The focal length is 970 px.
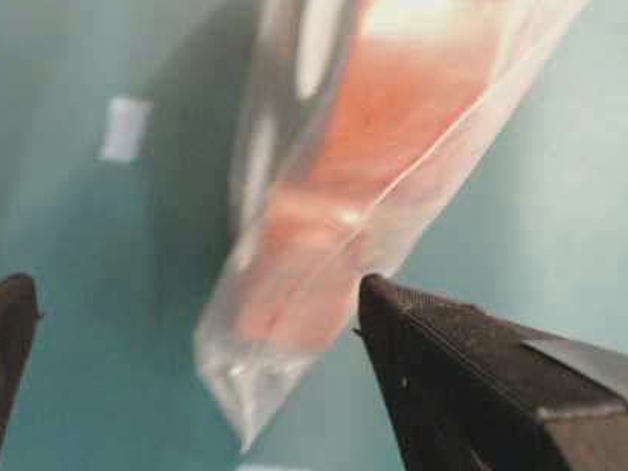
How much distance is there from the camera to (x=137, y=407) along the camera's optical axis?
177mm

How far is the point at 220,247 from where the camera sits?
0.19 metres

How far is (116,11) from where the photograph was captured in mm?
205

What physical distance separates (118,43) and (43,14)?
0.057 ft

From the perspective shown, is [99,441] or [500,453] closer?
[500,453]

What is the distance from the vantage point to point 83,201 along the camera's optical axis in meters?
0.19

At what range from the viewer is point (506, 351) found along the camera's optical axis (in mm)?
105

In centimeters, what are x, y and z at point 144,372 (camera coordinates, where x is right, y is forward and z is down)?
(-3.2, 17.9, 2.6)

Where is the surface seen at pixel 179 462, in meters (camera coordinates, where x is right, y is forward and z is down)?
(-0.025, 0.176, 0.042)

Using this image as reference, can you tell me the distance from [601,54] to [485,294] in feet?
0.23

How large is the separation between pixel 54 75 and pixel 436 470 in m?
0.12

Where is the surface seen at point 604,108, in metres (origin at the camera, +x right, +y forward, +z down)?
(0.065, 0.223, -0.028)

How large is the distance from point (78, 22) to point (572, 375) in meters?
0.14

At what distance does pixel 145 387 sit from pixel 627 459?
115mm

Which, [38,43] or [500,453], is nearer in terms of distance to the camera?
[500,453]

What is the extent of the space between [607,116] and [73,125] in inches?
4.62

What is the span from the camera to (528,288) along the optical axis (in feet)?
0.66

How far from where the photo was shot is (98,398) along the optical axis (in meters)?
0.17

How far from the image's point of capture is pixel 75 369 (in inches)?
6.91

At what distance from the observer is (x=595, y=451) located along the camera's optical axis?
0.08 meters
